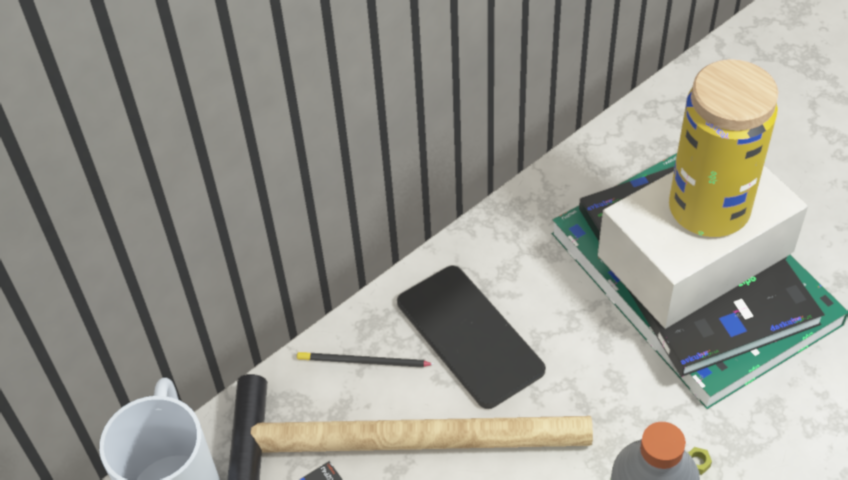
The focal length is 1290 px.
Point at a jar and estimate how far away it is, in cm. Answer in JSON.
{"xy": [723, 147], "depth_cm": 99.1}
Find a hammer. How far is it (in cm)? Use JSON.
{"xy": [382, 432], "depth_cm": 107.6}
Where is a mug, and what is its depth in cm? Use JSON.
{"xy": [156, 440], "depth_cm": 106.8}
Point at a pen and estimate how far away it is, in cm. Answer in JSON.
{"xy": [363, 359], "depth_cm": 114.2}
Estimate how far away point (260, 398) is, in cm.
110.4
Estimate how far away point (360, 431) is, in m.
1.077
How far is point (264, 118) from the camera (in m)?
1.198
